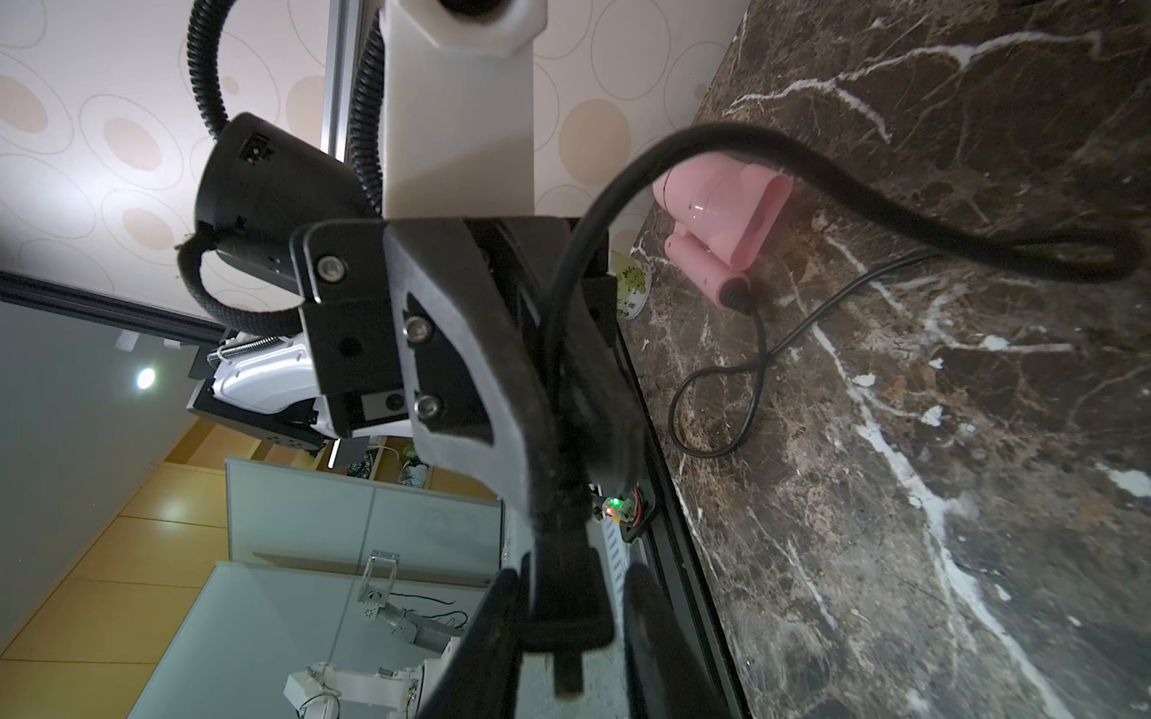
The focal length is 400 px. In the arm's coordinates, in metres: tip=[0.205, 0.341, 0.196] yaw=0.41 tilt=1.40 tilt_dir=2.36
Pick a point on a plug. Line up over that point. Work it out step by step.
Plug: pixel (563, 613)
Where the gripper would land: (1023, 642)
Gap right in the picture ≈ 0.014 m (measured parallel to the ground, though from here the point appears left of the landing spot)
Gap up in the picture ≈ -0.008 m (measured parallel to the ground, though from here the point appears above the landing spot)
Picture right, in the arm's axes = (cos(yaw), sin(yaw)) = (cos(0.41), sin(0.41)) = (0.917, 0.399)
Picture up, in the arm's axes = (-sin(yaw), cos(yaw)) = (-0.399, 0.917)
Move = gap right × picture right + gap up × picture up = 0.014 × (0.917, 0.399) + (-0.008) × (-0.399, 0.917) = (0.016, -0.002) m
New position = tip + move = (0.205, 0.341) + (0.016, -0.002) = (0.221, 0.339) m
Length of the move = √(0.016² + (-0.002)²) = 0.016 m
Already lined up (within 0.02 m)? 0.016 < 0.02, so yes
